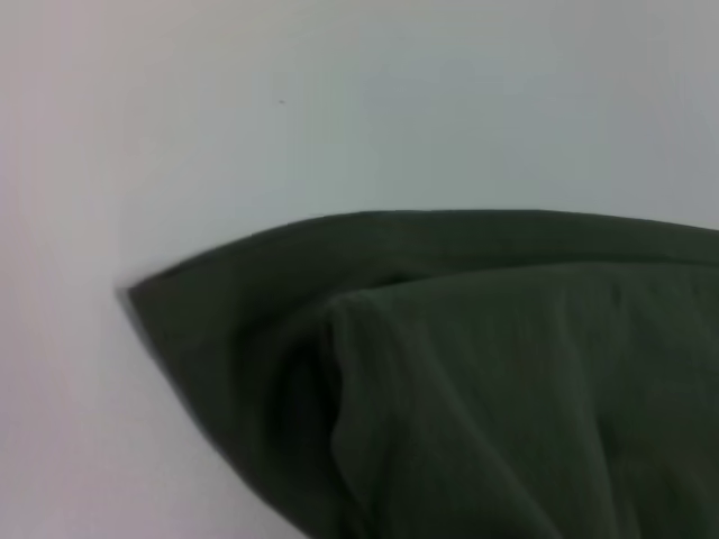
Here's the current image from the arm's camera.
distance camera to point (x=586, y=160) ... 31 cm.
depth to point (x=98, y=25) ... 19 cm.
real distance point (x=98, y=25) to point (x=164, y=128) ... 3 cm.
point (x=164, y=128) depth from viewpoint ... 20 cm.
point (x=138, y=312) depth estimate ... 18 cm.
